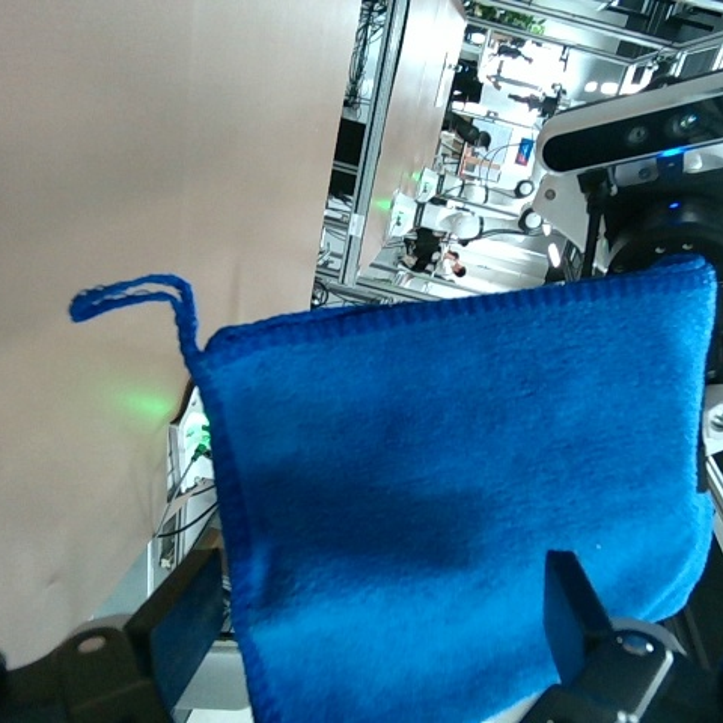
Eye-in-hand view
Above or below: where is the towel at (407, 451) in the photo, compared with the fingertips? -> above
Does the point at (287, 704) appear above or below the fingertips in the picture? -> below
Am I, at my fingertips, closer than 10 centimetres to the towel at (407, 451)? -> yes
